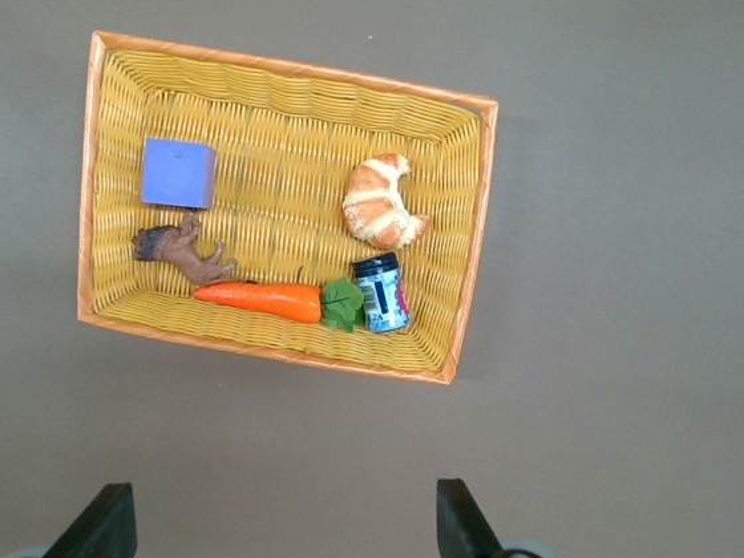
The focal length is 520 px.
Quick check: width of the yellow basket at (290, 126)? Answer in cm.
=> 40 cm.
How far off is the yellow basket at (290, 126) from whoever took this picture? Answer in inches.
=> 22 in.
